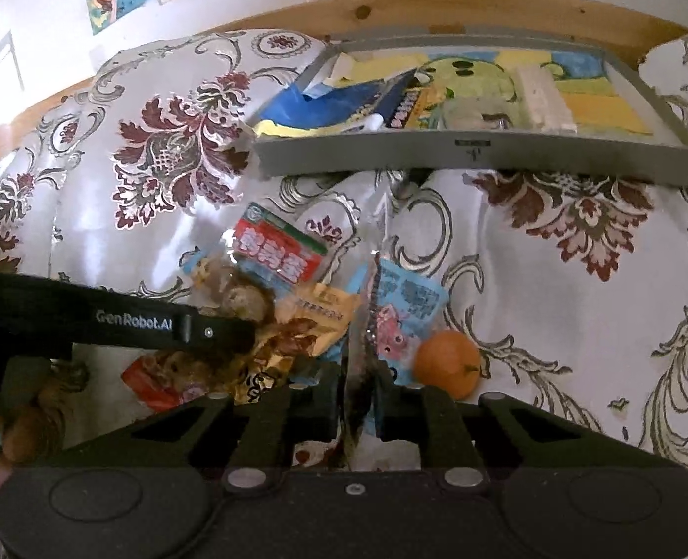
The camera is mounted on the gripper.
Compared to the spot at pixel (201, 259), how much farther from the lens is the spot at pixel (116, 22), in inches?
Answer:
~10.4 in
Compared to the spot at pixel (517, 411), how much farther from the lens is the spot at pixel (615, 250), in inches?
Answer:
~4.1 in
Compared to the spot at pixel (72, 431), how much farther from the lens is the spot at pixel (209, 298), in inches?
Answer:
~3.4 in
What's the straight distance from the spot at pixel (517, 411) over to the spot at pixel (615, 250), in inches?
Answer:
~6.7 in
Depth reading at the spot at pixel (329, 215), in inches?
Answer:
~10.4 in
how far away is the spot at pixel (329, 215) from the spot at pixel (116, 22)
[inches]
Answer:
~29.4 in
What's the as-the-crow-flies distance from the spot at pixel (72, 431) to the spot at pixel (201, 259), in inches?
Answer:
~6.3 in
